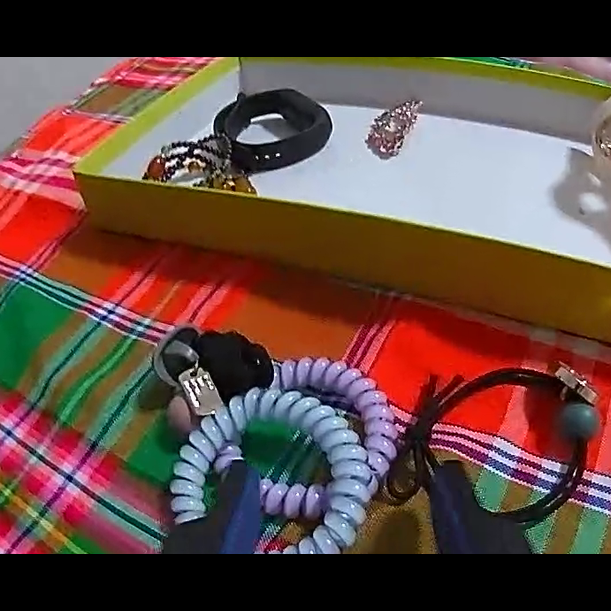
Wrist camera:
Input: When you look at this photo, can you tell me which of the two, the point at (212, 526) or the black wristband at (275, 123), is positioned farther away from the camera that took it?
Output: The black wristband at (275, 123)
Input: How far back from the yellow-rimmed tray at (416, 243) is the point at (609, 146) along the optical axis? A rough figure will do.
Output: 53 millimetres
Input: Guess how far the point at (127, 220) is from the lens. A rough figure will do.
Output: 232 millimetres
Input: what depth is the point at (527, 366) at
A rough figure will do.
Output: 163 millimetres
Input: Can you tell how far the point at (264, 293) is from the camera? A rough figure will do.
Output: 201 millimetres
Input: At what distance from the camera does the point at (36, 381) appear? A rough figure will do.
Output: 187 millimetres
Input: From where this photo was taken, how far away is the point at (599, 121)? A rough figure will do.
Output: 233 millimetres
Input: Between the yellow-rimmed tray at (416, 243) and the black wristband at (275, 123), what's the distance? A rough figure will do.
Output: 159 millimetres
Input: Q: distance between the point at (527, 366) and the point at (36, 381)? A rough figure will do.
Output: 174 millimetres
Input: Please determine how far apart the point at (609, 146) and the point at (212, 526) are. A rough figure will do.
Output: 239 millimetres
